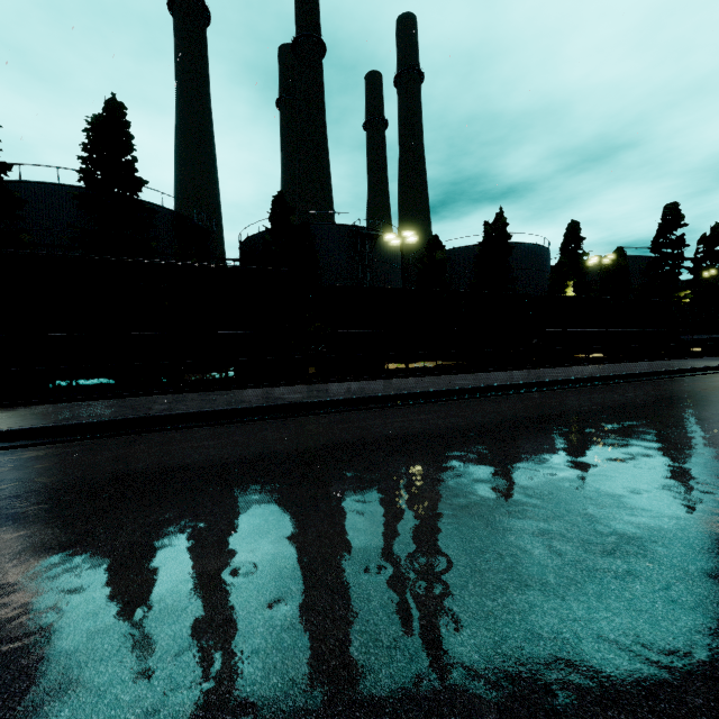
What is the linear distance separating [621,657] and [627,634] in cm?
16

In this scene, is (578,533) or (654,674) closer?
(654,674)

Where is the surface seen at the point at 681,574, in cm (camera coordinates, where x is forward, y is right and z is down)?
(201, 180, 120)

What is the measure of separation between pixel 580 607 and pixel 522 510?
3.68 ft

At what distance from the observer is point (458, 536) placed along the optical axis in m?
2.52

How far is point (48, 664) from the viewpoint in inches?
61.6

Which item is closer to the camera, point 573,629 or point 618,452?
point 573,629

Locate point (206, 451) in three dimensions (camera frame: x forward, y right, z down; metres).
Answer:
(5.23, -2.23, 1.33)

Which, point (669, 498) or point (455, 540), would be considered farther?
point (669, 498)

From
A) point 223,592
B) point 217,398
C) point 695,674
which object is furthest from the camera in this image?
point 217,398

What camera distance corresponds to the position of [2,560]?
2.46 meters

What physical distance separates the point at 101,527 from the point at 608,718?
3353mm

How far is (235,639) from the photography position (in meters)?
1.66

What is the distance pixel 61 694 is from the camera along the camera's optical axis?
142cm

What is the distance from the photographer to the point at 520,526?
2.63 meters

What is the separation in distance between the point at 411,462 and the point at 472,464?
693mm

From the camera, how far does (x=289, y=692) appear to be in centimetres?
139

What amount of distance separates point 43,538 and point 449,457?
12.8 feet

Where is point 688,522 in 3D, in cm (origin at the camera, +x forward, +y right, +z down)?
(258, 236, 117)

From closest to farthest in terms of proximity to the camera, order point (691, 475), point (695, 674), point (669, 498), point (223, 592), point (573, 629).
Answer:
point (695, 674)
point (573, 629)
point (223, 592)
point (669, 498)
point (691, 475)

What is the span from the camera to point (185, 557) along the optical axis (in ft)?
7.81

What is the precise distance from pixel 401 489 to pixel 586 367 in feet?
60.9

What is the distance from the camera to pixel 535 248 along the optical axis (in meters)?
42.9
